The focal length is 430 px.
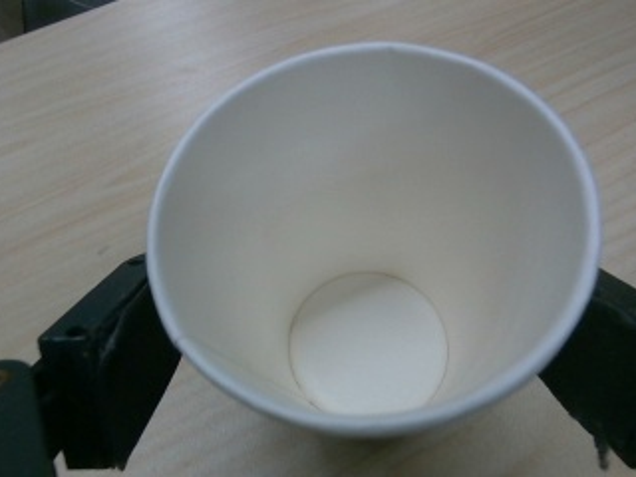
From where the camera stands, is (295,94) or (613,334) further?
(295,94)

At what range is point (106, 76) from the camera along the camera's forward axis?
243mm

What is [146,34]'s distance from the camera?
0.259 metres

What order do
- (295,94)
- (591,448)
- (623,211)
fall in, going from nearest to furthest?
(295,94) < (591,448) < (623,211)

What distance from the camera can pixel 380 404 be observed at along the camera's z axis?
133mm

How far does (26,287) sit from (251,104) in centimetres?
14.5

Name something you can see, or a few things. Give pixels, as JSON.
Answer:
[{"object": "empty cup", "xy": [370, 199]}]

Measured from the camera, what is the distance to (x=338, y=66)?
0.093m

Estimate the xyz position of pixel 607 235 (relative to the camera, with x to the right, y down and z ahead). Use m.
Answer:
(0.108, -0.001, 0.160)

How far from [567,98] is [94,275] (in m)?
0.222

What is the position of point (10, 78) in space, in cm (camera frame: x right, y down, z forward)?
(-18.2, -9.5, 25.2)

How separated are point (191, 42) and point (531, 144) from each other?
226 mm

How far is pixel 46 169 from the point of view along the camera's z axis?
211 mm

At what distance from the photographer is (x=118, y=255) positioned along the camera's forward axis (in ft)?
0.594

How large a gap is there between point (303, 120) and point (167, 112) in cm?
14.8

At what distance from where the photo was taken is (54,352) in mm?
61

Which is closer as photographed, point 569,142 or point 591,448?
point 569,142

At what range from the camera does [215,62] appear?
24.0 cm
